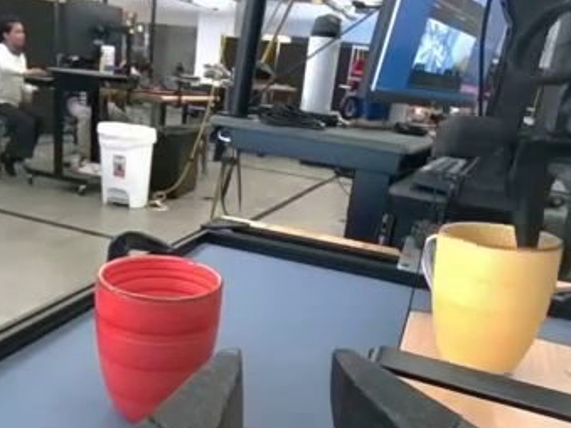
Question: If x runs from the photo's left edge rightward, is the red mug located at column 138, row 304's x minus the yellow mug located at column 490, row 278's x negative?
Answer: Yes.

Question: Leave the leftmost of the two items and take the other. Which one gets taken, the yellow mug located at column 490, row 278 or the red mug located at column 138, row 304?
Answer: The yellow mug.

